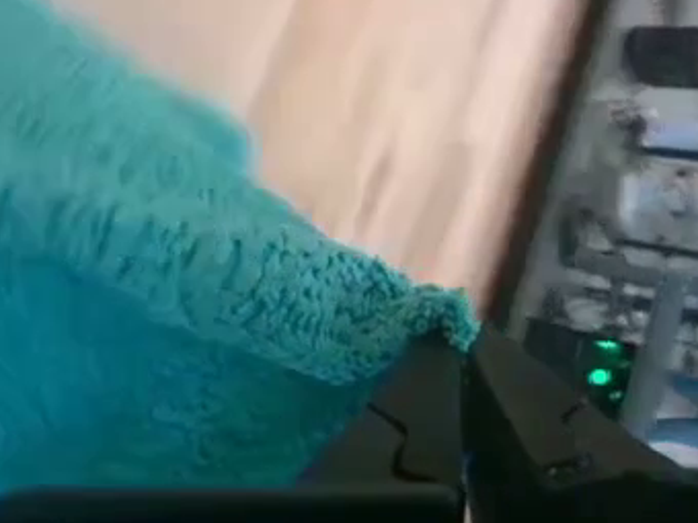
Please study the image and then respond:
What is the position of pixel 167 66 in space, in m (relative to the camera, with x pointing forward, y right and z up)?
(0.186, -0.051, 0.055)

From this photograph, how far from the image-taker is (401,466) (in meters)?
0.061

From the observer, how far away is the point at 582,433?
0.067 m

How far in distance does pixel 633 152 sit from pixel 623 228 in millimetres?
388

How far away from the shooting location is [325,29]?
235mm

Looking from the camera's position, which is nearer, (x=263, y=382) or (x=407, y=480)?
(x=407, y=480)

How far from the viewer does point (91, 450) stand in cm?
13.2

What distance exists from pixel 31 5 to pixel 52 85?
2.8 cm

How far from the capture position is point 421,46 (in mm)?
285

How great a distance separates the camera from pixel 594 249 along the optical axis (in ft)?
10.157

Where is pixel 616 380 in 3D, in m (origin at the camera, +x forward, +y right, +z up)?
(2.540, 1.042, -0.461)

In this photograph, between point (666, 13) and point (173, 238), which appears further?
point (666, 13)

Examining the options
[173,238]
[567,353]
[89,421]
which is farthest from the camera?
[567,353]

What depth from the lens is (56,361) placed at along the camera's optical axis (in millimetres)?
130

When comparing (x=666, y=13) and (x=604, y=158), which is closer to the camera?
(x=604, y=158)

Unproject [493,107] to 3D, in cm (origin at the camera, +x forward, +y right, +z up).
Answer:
(35.3, 7.9, 8.4)

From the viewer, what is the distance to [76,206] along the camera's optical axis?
112mm

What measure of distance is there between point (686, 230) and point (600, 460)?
349.4 centimetres

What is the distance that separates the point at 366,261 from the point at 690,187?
138.33 inches

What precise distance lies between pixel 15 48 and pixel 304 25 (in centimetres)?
11.5

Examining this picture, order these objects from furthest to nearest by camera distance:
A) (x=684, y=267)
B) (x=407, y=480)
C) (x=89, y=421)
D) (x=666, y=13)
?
1. (x=666, y=13)
2. (x=684, y=267)
3. (x=89, y=421)
4. (x=407, y=480)

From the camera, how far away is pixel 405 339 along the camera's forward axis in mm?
99

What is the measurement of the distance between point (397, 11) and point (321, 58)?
0.051 metres
